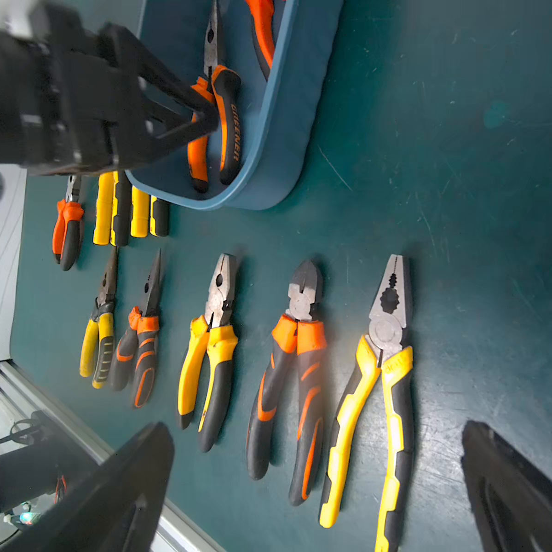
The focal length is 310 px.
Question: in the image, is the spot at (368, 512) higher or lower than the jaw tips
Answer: lower

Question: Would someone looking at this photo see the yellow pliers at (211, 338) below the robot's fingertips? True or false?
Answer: false

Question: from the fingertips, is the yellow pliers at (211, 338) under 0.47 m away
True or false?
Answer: true

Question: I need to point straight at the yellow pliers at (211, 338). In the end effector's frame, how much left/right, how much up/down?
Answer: 0.085 m left and 0.080 m down

